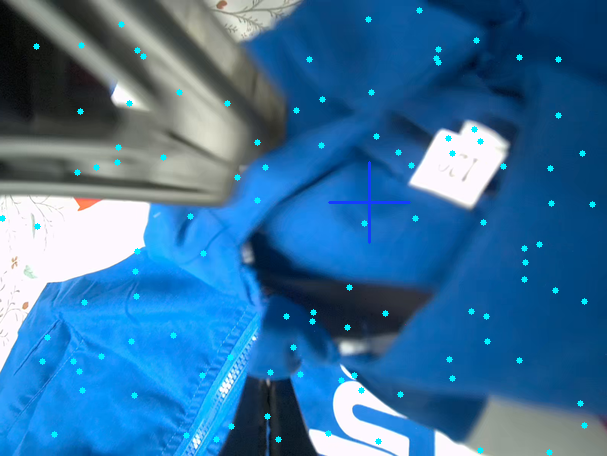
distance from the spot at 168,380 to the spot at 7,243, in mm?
The distance separating the spot at 168,380 and the spot at 7,243 is roughly 283 millimeters.
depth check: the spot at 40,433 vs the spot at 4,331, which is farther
Depth comparison of the spot at 40,433 and the spot at 4,331: the farther is the spot at 4,331.
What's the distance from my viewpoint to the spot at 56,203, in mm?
The picture puts the spot at 56,203 at a depth of 248 millimeters.
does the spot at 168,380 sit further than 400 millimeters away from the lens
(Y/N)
N.
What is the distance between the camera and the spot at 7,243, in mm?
The estimated depth of the spot at 7,243 from the camera is 260 millimeters.
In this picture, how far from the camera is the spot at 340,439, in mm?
Along the camera's viewing axis, the spot at 340,439 is 146 millimeters out.
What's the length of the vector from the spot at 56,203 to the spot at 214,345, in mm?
The vector from the spot at 56,203 to the spot at 214,345 has a length of 246 millimeters.
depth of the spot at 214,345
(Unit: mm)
Measured from the camera, the spot at 214,345 is 167 millimeters away.
